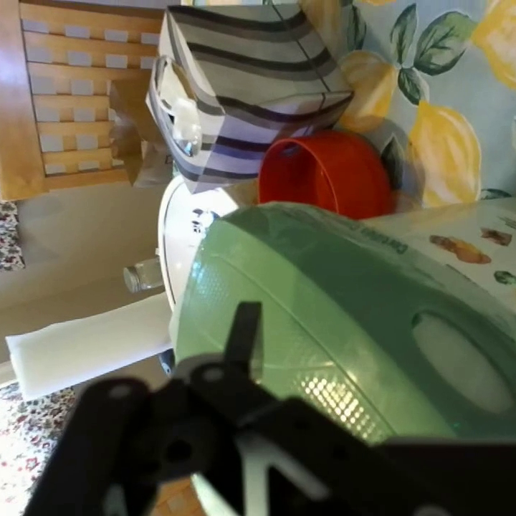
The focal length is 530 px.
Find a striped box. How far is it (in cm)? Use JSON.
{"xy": [261, 79], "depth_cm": 40.5}
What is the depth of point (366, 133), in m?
0.451
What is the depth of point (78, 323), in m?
0.842
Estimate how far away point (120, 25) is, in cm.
88.4
